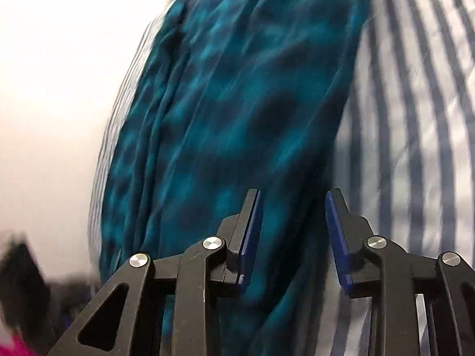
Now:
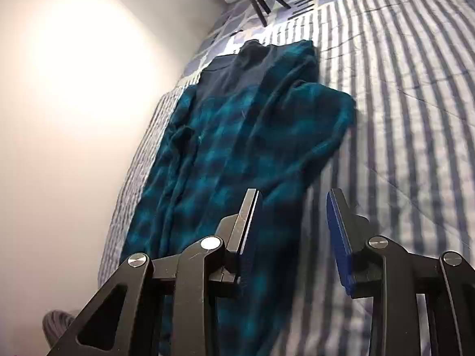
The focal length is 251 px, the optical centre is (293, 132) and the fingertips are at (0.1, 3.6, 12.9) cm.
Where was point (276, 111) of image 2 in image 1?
out of view
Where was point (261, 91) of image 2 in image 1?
out of view
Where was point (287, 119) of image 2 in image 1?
out of view
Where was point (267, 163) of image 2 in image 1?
[276, 35]
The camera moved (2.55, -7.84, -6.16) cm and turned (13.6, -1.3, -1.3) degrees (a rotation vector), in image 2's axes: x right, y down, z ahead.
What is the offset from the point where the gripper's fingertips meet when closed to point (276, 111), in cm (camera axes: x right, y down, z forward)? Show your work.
In image 1: out of view, so can't triangulate
Depth ≈ 34.5 cm
Right of the camera = (x - centre x) · depth / focal length = (276 - 293) · 34.5 / 251 = -2.3 cm
Down from the camera = (y - centre y) · depth / focal length = (111 - 132) · 34.5 / 251 = -2.9 cm
From the fingertips = (right, down, depth) - fingertips = (-2.3, -2.9, 34.5) - (0.1, 3.6, 12.9) = (-2.4, -6.5, 21.6) cm
Between the fingers? no
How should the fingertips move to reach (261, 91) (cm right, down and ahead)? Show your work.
In image 1: out of view, so can't triangulate
Depth ≈ 37.0 cm
Right of the camera = (x - centre x) · depth / focal length = (261 - 293) · 37.0 / 251 = -4.7 cm
Down from the camera = (y - centre y) · depth / focal length = (91 - 132) · 37.0 / 251 = -6.0 cm
From the fingertips = (right, down, depth) - fingertips = (-4.7, -6.0, 37.0) - (0.1, 3.6, 12.9) = (-4.8, -9.6, 24.1) cm
Between the fingers? no
